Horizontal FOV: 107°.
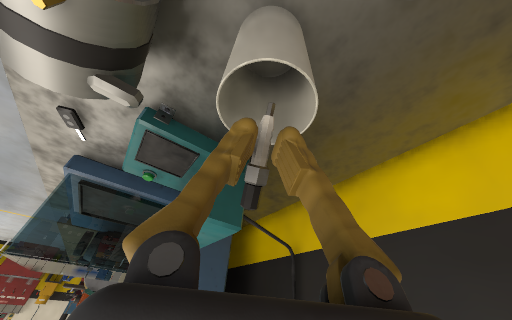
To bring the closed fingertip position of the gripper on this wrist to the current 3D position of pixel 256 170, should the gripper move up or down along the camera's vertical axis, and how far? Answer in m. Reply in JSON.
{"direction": "down", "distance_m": 0.021}

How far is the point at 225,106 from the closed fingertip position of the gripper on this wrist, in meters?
0.085

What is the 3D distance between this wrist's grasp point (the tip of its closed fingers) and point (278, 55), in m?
0.066

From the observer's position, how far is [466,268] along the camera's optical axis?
28.6 centimetres

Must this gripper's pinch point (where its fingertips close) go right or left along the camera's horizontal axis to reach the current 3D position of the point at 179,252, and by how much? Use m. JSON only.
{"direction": "left", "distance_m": 0.028}

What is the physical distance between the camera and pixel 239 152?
9.9 centimetres

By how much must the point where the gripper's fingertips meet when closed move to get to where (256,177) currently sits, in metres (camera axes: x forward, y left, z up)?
(0.000, 0.006, -0.026)

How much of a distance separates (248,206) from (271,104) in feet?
0.249

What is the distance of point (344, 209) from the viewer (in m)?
0.085

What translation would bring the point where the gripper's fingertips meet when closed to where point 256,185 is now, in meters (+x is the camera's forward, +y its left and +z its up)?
(0.003, 0.006, -0.032)

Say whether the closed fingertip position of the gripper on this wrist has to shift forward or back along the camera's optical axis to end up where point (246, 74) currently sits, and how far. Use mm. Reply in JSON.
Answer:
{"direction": "forward", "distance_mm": 144}

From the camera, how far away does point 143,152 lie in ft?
1.293

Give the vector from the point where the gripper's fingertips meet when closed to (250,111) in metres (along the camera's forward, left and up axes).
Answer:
(0.103, 0.013, 0.047)

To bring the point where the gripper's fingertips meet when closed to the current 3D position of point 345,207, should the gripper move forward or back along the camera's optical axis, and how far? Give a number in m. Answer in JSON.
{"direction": "back", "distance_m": 0.049}

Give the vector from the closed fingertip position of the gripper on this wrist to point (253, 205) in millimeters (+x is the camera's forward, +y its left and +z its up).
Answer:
(4, 8, -47)

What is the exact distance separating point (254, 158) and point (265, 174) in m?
0.014

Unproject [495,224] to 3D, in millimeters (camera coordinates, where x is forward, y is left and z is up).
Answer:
(281, -353, -95)

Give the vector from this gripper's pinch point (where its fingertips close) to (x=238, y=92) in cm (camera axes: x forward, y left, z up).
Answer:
(10.5, 2.8, 7.1)

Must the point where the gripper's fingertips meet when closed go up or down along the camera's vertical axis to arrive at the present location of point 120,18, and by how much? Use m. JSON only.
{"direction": "up", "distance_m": 0.109}
